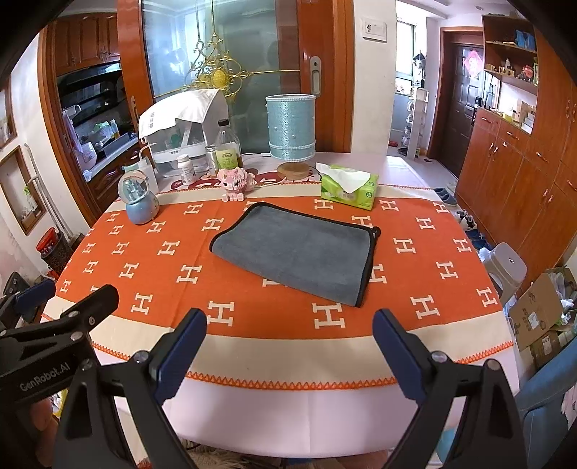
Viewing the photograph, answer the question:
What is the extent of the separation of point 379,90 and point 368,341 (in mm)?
808

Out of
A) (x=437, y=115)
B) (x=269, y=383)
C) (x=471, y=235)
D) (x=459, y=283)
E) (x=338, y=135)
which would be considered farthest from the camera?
(x=437, y=115)

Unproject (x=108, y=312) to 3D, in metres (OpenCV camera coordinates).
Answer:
(-0.117, 0.042, 0.103)

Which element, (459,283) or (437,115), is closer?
(459,283)

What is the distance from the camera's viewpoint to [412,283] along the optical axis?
35.9 centimetres

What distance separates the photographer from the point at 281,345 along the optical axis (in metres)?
0.30

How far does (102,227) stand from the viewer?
54.5 centimetres

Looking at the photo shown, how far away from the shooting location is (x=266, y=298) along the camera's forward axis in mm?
358

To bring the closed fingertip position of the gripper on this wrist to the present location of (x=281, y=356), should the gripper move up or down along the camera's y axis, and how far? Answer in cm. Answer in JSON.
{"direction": "down", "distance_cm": 11.8}

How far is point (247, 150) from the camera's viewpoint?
0.85 m

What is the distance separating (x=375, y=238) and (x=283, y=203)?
0.24 metres

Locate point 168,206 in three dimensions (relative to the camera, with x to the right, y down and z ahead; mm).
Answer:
(-360, -123, 579)

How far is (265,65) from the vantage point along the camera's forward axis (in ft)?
1.94

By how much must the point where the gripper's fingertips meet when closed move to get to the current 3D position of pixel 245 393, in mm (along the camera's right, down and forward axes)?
(-61, 161, 121)

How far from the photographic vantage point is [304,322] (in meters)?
0.33

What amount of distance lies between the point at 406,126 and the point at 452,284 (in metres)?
3.12

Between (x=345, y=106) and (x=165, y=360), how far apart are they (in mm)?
860

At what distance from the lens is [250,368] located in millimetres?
276

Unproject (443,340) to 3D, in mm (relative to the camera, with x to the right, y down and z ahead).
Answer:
(252, 151, 272)

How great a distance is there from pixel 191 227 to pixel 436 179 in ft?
8.96

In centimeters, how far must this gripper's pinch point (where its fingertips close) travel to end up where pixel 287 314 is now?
21.8

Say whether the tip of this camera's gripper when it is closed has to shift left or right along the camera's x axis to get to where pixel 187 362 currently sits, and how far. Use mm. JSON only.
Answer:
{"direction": "left", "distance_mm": 50}

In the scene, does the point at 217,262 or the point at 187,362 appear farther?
the point at 217,262

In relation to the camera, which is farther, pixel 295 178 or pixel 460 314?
pixel 295 178

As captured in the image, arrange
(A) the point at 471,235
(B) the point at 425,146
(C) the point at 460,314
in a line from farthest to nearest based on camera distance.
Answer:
(B) the point at 425,146 > (A) the point at 471,235 > (C) the point at 460,314

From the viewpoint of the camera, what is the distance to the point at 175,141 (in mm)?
655

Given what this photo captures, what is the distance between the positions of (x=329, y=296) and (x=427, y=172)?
2.77m
